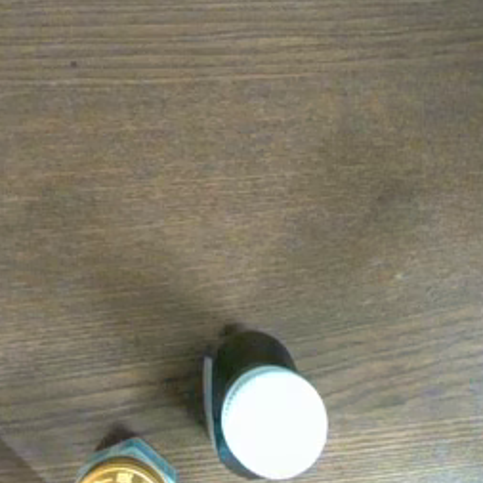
To pick up the white cap at (x=273, y=411), how wide is it across?
Answer: 3.2cm
